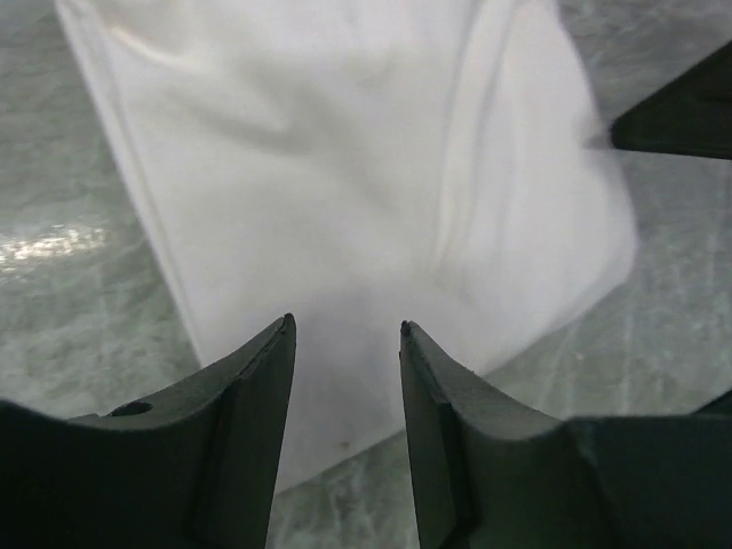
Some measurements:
Is the spot at [304, 443] or the spot at [408, 367] the nearer one?
=> The spot at [408, 367]
Compute the depth of the spot at [135, 129] in camera coordinates. Answer in cm.
=> Approx. 18.2cm
How far off is the spot at [95, 284] from whoever took this picture? Answer in cm.
=> Approx. 17.3cm
How much is the distance from the spot at [95, 284] to the spot at [135, 129]? Answer in cm.
=> Approx. 6.5cm
Roughly how far is the spot at [408, 367] from the spot at [80, 490] in the actual scene? Answer in cm.
=> Approx. 8.8cm
From this vantage point, how far off is the spot at [677, 269]? Answer in cm.
=> Approx. 32.3cm
Answer this for the image: the spot at [625, 286] closer to the camera than the spot at [80, 490]?
=> No
